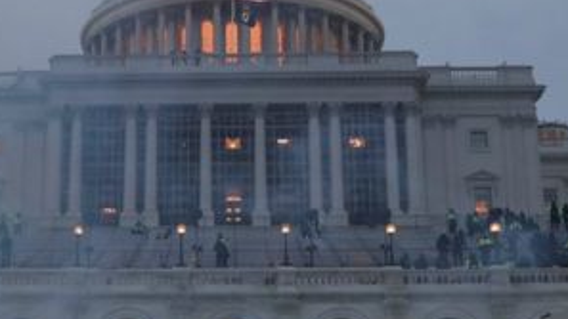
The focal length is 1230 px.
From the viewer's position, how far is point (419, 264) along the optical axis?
4449 cm

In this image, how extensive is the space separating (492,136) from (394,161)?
781 centimetres

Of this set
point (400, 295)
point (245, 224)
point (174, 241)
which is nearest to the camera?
point (400, 295)

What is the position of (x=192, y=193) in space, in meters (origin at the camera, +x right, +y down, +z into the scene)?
(-5.17, 1.94, 69.20)

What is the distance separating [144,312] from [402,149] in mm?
33138

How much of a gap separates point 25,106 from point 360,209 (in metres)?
21.1

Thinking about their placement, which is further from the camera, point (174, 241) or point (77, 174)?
point (77, 174)

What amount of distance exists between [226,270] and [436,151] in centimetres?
3464

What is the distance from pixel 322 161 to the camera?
69.8m

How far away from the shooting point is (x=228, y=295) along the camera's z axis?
133ft

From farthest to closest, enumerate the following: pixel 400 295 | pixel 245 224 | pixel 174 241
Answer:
pixel 245 224, pixel 174 241, pixel 400 295

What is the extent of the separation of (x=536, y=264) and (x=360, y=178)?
25.7 m

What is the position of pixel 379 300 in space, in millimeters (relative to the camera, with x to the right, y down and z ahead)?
(3148, 4678, 41253)

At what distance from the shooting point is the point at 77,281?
132 ft

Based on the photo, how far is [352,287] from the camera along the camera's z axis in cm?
4127

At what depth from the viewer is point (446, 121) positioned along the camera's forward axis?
2927 inches

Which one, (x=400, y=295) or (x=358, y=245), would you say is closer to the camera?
(x=400, y=295)

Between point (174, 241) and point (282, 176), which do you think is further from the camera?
point (282, 176)

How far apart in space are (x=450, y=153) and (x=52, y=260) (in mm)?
31935

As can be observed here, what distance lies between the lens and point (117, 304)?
3995cm

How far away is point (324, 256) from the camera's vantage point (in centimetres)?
5021

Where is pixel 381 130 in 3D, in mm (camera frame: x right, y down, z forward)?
(5584, -1656, 71157)

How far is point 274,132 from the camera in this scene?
70996 millimetres
